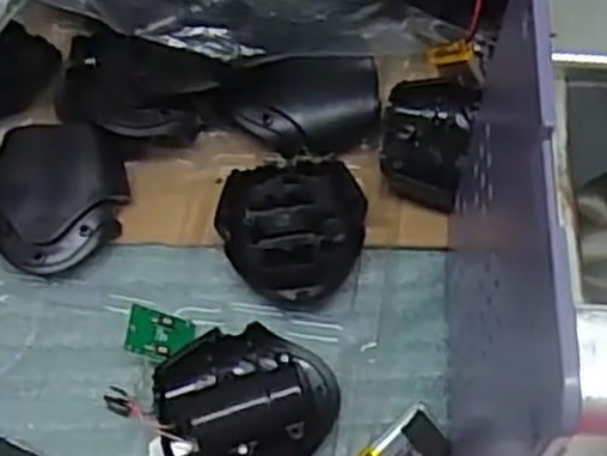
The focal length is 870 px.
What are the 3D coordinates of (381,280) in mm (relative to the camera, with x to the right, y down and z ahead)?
(30, 20, 329)

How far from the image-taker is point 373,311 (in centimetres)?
32.2

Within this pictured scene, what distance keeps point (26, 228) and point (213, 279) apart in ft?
0.236

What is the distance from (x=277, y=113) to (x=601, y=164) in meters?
0.149

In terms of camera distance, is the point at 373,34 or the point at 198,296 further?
the point at 373,34

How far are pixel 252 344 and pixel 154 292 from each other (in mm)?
50

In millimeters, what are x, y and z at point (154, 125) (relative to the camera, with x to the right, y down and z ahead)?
(-57, -39, 330)

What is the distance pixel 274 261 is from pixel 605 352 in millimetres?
166

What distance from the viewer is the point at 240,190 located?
332 mm

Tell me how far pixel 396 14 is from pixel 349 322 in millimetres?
138

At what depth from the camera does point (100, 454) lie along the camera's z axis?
298 mm

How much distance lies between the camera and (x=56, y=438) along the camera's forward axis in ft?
0.986

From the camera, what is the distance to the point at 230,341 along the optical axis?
0.300 m

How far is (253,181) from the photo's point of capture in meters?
0.336

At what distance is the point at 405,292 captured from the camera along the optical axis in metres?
0.330

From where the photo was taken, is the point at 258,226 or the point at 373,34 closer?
the point at 258,226

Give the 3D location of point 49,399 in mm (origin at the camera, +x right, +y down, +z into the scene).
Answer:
(-91, 61, 310)

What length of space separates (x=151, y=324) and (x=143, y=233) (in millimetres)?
47

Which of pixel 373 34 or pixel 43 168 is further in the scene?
pixel 373 34

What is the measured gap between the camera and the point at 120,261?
333 mm

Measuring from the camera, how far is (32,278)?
1.061 ft
